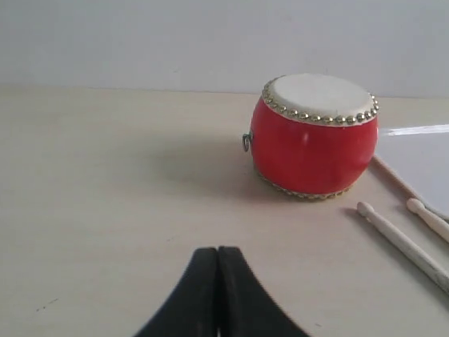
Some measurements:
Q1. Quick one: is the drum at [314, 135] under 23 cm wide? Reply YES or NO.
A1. YES.

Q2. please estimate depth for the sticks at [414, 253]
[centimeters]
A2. Maybe 37.3 cm.

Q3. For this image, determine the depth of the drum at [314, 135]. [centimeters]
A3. About 38.4 cm.

